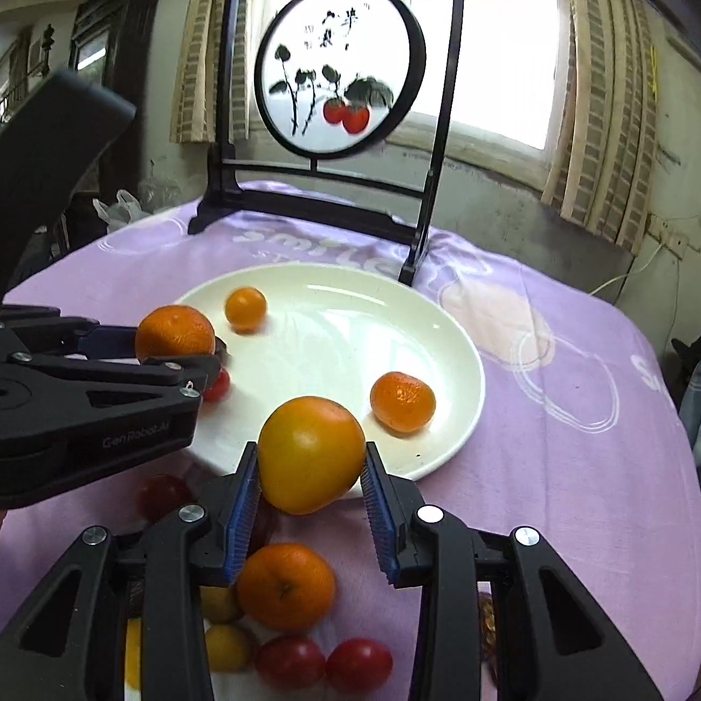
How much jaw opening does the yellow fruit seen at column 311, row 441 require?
3.5 cm.
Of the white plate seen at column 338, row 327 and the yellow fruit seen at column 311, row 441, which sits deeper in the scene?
The white plate.
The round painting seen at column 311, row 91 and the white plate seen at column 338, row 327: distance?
35.0 cm.
